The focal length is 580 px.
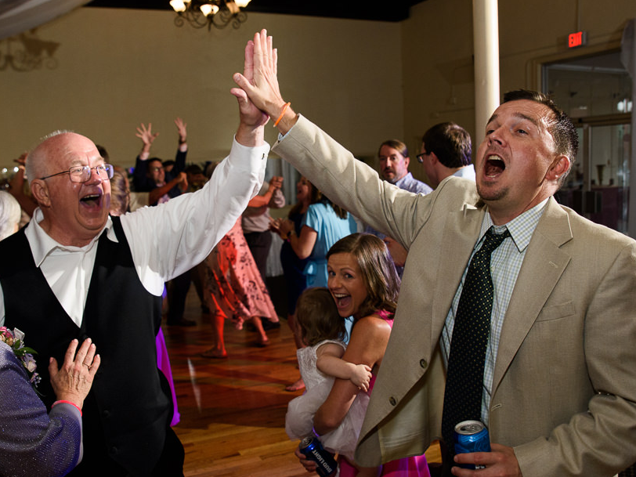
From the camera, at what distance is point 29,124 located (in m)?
7.88

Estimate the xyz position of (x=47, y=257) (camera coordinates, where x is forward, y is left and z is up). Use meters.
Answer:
(1.53, 0.73, -0.05)

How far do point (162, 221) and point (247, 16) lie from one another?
8.08 metres

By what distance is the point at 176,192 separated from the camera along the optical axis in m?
5.83

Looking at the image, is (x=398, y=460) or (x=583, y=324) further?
(x=398, y=460)

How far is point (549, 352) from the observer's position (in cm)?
120

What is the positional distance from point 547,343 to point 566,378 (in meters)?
0.08

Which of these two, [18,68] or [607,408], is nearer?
[607,408]

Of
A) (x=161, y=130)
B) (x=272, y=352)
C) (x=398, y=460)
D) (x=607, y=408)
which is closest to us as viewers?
(x=607, y=408)

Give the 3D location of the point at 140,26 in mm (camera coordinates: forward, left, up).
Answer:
(8368, 2605, 3116)

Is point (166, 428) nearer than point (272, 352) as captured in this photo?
Yes

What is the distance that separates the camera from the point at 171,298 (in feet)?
19.7

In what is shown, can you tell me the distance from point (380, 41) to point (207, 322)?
20.5ft

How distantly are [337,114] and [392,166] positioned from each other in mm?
6598

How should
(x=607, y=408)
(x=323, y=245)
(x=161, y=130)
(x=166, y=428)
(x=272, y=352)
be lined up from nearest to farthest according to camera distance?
1. (x=607, y=408)
2. (x=166, y=428)
3. (x=323, y=245)
4. (x=272, y=352)
5. (x=161, y=130)

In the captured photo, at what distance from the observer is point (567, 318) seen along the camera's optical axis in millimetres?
1176

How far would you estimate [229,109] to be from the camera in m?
8.99

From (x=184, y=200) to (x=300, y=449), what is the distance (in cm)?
101

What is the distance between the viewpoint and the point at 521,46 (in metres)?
7.81

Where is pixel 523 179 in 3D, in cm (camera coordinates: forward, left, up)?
(126, -44, 13)

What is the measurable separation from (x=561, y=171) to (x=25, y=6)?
5.12 m

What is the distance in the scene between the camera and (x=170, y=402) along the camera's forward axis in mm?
1695

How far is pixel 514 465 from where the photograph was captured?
118 centimetres
